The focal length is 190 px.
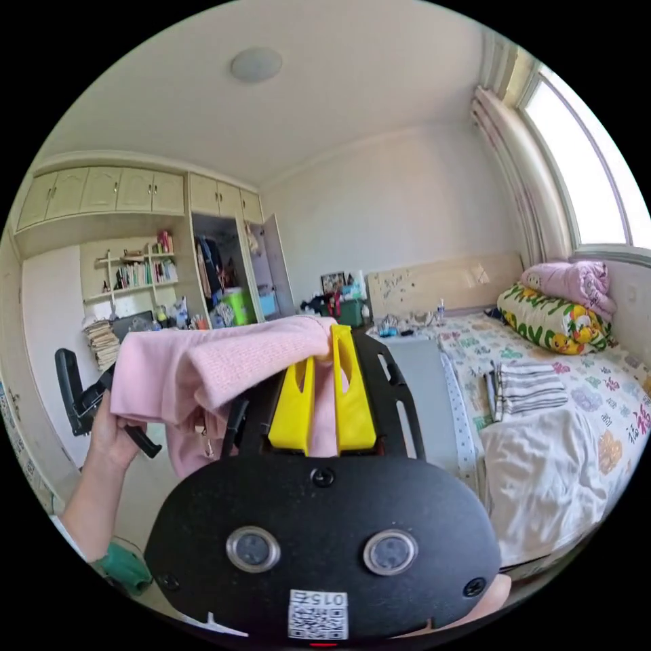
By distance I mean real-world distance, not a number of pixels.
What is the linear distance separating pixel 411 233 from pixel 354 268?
0.961 m

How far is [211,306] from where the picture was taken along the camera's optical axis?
2.339 m

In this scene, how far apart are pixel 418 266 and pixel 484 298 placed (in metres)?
1.037

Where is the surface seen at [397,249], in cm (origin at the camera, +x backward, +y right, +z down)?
(-246.8, 95.8, -114.6)

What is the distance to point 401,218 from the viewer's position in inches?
91.46

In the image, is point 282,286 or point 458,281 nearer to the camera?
point 458,281

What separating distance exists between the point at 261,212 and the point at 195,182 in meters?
1.371

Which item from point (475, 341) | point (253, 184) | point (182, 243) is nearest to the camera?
point (475, 341)

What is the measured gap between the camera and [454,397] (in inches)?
32.93

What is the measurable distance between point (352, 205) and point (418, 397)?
8.936 ft

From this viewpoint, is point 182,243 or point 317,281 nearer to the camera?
point 182,243

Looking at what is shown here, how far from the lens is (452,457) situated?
19.86 inches

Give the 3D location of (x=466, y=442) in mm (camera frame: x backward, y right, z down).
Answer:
(-539, 514, 413)

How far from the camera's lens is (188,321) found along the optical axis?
7.041ft

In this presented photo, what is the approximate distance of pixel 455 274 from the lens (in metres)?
2.223

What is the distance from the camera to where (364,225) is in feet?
8.313

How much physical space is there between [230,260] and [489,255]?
3.974 meters

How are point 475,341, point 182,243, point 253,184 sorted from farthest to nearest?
point 253,184 > point 182,243 > point 475,341

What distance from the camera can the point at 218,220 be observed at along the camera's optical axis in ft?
7.598

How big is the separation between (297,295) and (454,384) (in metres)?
2.745

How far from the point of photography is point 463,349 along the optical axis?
128.5cm

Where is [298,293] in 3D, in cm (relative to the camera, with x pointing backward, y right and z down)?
(-318.9, -51.8, -63.7)
